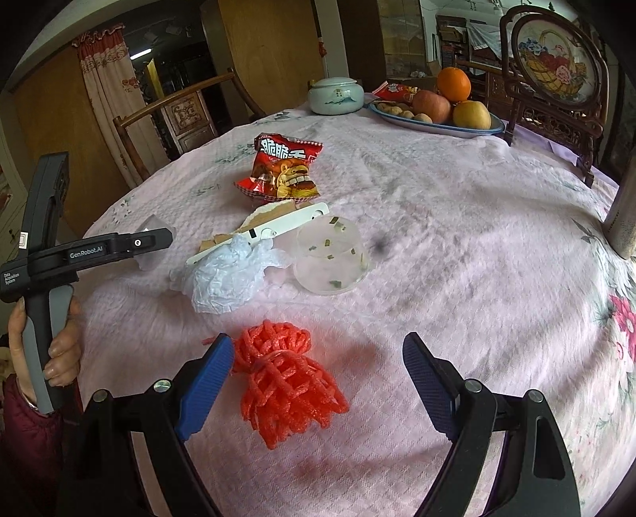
the fruit plate @ column 441, row 123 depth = 36.6 centimetres
Euclidean distance the white lidded jar @ column 336, row 96 to the spot at pixel column 319, row 333 = 52.7 centimetres
the red snack bag @ column 284, row 167 range from camera = 22.9 centimetres
closest between the white lidded jar @ column 336, row 96 and the spot at pixel column 481, row 189 = the spot at pixel column 481, row 189
deeper object, the spot at pixel column 457, row 87 vs the crumpled white plastic bag @ column 227, row 275 = the spot at pixel column 457, row 87
depth reading for the spot at pixel column 467, row 203 = 21.0 centimetres
the spot at pixel column 299, row 243 distance from viewpoint = 16.4 centimetres
front-most of the spot at pixel column 162, row 103, the spot at pixel column 184, row 323 = the spot at pixel column 184, row 323
